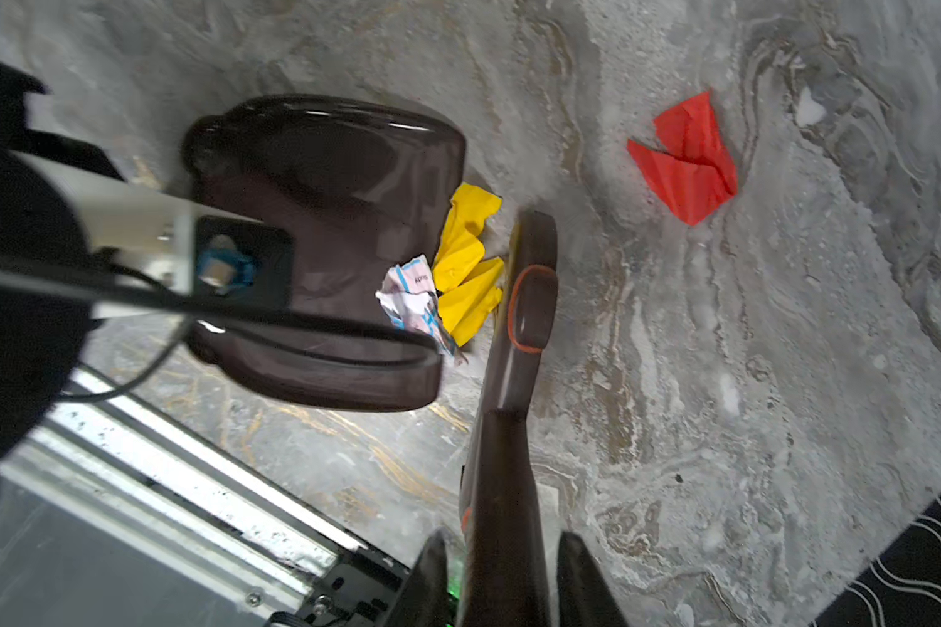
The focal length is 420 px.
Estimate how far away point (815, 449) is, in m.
0.317
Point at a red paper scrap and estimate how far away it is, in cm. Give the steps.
Location: (689, 175)
Edges: (663, 113), (718, 207)
Size in pixels = sqrt((718 - 663)^2 + (207 - 113)^2) = 109 px
Real size: about 6.2 cm
Depth = focal length * real size / size in pixels = 420 * 6.2 / 109 = 23.9 cm
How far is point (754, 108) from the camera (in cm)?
26.0
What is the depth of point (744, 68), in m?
0.254
